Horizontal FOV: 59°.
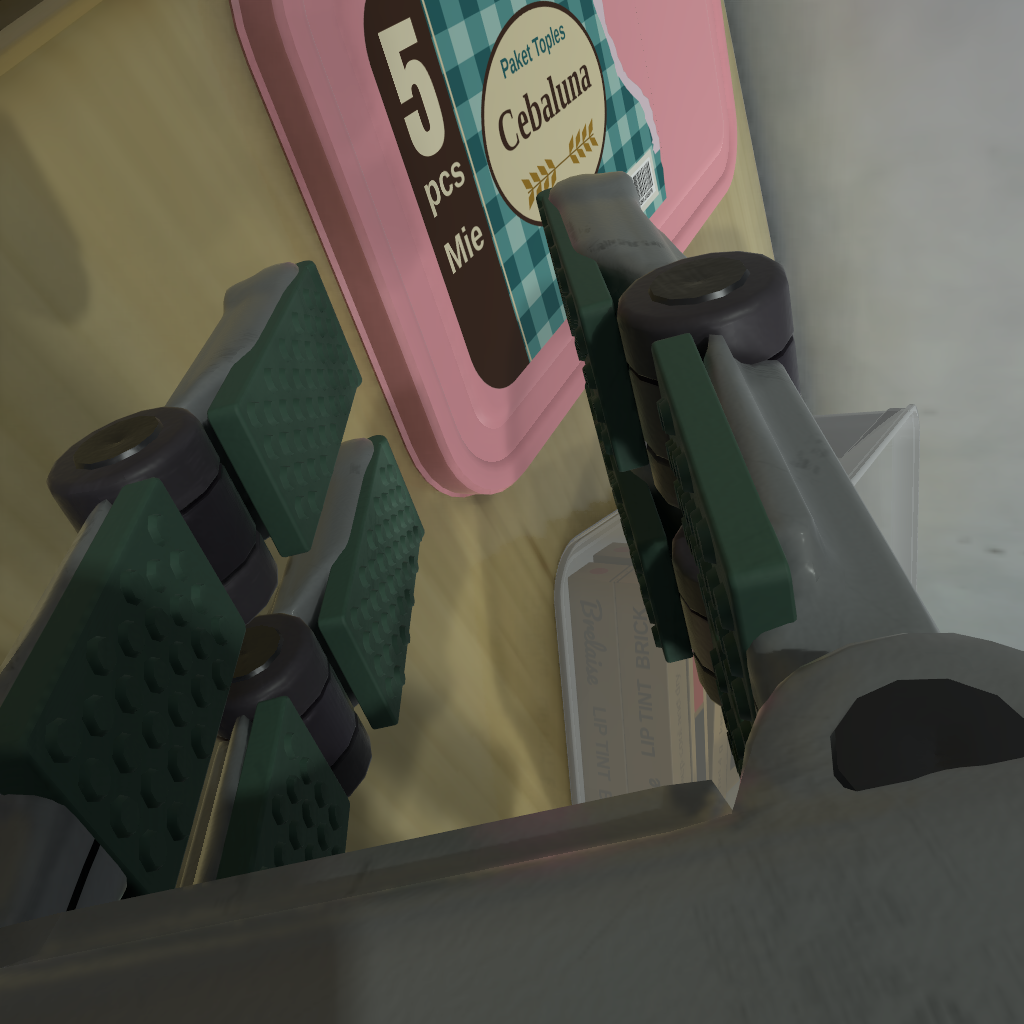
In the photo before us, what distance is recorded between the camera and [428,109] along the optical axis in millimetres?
212

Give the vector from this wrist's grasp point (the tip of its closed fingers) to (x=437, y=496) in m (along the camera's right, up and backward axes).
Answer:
(-0.015, -0.007, -0.115)

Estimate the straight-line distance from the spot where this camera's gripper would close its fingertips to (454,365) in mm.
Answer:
105

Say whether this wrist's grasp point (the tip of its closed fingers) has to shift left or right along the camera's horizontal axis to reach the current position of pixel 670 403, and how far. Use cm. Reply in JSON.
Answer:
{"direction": "right", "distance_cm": 1.8}

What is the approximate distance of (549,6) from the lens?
10.14 inches

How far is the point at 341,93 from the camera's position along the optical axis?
0.621ft

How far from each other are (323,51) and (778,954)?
7.60 inches

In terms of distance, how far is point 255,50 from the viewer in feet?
0.587

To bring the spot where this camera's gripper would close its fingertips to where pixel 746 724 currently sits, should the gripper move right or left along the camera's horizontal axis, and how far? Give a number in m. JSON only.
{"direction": "right", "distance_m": 0.022}

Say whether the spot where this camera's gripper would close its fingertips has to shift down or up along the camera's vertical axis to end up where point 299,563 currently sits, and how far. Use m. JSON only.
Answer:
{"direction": "down", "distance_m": 0.018}

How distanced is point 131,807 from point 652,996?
48mm

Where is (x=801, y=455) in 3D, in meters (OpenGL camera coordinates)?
(0.021, 0.004, -0.067)

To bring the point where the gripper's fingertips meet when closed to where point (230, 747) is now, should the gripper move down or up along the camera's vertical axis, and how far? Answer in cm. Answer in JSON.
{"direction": "down", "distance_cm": 3.6}

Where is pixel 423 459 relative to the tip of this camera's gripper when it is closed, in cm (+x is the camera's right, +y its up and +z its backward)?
(-1.7, 0.2, -10.4)

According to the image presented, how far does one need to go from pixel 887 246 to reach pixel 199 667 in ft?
1.640

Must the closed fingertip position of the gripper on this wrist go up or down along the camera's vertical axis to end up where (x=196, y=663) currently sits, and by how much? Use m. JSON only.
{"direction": "down", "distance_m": 0.025}

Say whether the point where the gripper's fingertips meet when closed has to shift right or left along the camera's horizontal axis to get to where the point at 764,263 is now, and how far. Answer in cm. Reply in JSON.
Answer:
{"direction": "right", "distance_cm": 2.9}

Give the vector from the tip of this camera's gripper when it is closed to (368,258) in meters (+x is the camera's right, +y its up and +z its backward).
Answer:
(-0.026, 0.044, -0.071)

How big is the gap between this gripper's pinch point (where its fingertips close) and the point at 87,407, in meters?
0.072

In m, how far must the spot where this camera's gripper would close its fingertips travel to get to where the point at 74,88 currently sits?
0.091
